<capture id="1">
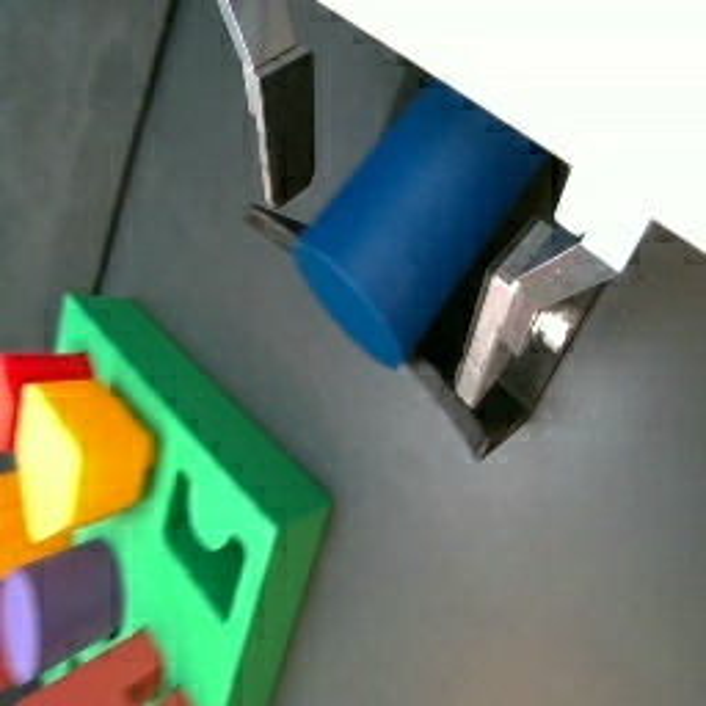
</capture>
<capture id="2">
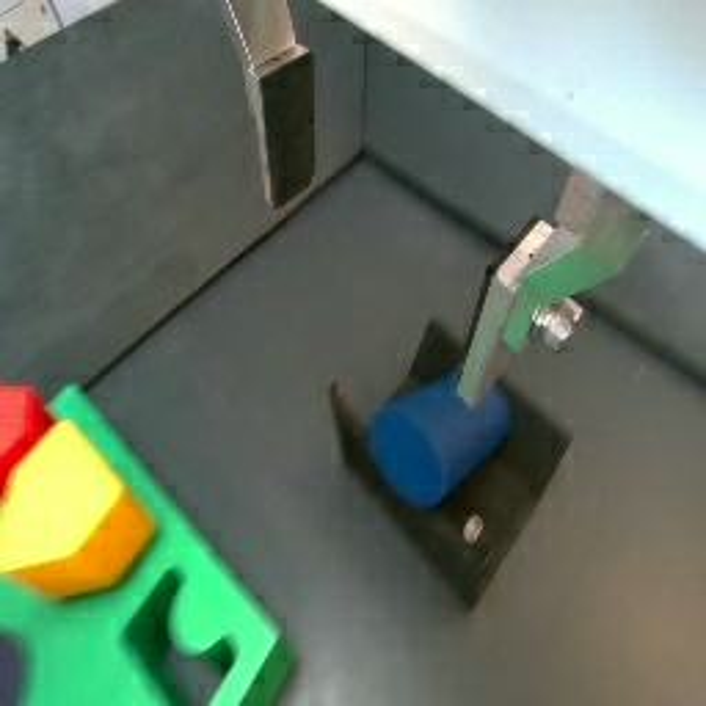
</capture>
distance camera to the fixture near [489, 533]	290 millimetres
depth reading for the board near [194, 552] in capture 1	260 millimetres
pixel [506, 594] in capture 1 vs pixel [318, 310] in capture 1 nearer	pixel [506, 594] in capture 1
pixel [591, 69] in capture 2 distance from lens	63 millimetres
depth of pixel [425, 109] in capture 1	153 millimetres
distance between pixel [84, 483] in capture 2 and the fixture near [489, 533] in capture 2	249 millimetres
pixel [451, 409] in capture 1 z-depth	147 millimetres
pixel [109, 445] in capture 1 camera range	230 millimetres
